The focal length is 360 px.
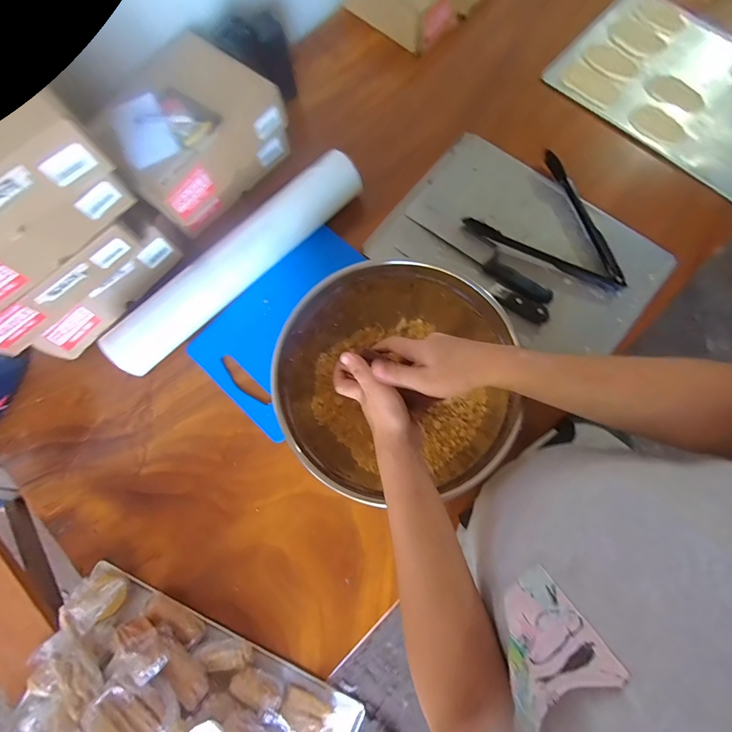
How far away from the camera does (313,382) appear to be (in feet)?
1.868

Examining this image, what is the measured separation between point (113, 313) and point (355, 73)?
71.1 cm

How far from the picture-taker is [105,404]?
0.617 meters

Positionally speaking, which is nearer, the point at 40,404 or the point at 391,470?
the point at 391,470

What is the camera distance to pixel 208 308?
63.9 centimetres

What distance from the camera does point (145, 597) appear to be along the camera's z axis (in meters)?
0.535

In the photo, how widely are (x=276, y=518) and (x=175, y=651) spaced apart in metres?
0.203

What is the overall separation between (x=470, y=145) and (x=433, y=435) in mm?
565

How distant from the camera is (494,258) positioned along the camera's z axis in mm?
640

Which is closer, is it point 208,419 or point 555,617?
point 555,617

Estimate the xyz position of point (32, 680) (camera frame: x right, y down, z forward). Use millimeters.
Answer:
(-459, 433, 497)

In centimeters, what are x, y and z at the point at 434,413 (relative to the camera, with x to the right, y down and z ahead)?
(10.2, 7.1, 53.8)

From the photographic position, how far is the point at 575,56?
75.5 cm

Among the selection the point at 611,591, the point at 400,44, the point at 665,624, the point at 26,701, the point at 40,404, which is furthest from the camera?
the point at 400,44

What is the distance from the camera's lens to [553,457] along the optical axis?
1.325 feet

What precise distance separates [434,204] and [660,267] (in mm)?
410

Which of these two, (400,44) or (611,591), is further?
(400,44)

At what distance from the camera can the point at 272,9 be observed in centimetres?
68.1

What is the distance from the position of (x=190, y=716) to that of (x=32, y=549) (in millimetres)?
638

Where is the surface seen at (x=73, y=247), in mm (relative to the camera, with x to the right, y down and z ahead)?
(-417, -168, 514)

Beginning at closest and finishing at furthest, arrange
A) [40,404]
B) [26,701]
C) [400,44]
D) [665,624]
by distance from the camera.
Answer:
[665,624] → [26,701] → [40,404] → [400,44]

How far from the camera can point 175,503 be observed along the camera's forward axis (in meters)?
0.577

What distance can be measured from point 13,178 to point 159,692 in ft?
2.075
